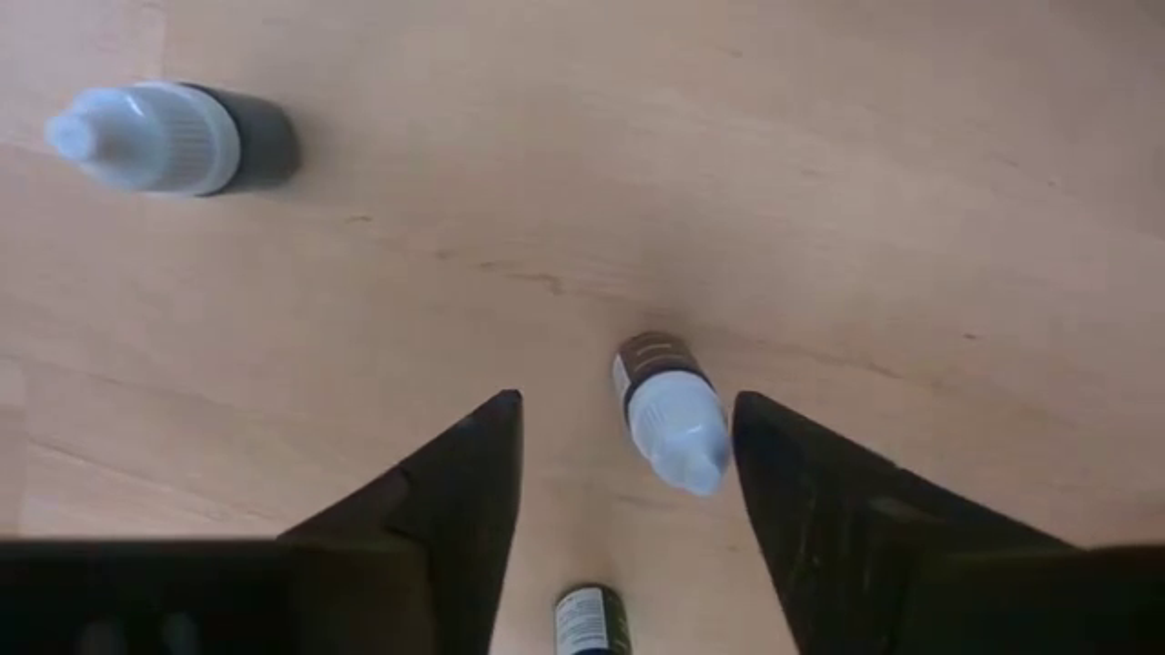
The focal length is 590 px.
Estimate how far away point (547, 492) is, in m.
0.141
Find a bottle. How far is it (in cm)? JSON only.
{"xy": [674, 412], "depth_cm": 9.7}
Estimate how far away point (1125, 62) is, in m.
0.118
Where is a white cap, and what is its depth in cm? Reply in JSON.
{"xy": [148, 135], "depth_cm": 8.2}
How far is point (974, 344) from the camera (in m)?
0.134
